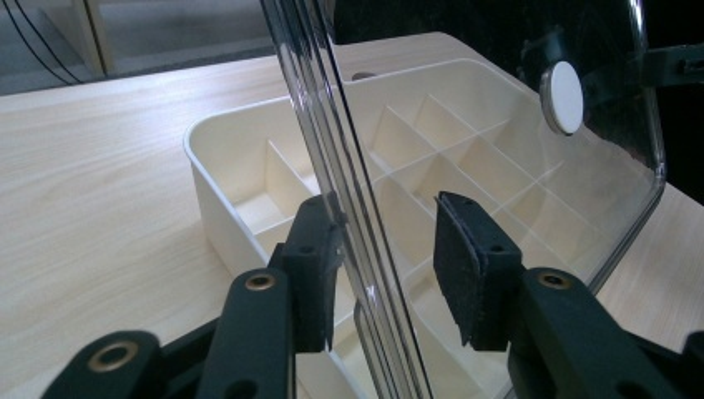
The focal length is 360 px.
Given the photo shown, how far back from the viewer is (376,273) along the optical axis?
0.092 metres

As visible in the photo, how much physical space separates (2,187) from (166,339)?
151mm

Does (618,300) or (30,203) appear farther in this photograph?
(618,300)

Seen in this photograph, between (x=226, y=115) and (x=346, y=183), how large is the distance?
5.79 inches

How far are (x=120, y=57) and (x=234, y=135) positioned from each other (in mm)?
1515

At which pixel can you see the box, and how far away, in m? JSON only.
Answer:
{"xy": [224, 167], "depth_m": 0.230}

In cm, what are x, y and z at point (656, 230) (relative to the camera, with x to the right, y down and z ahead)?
(32.0, 3.2, 37.6)

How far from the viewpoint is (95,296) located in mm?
198

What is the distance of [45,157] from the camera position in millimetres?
248

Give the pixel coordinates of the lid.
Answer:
(498, 150)

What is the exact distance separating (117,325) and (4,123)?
7.32 inches

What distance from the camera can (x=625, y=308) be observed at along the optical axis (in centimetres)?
29.3

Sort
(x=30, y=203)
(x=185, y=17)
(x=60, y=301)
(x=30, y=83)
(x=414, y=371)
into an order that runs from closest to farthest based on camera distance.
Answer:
(x=414, y=371) < (x=60, y=301) < (x=30, y=203) < (x=30, y=83) < (x=185, y=17)

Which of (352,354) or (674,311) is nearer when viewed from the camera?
(352,354)

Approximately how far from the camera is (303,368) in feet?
0.574

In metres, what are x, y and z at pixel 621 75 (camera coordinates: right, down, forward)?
(0.186, -0.086, 0.247)

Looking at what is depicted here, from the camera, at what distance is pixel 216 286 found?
0.219 metres

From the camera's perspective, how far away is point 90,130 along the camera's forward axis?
0.895ft

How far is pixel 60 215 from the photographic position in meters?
0.223
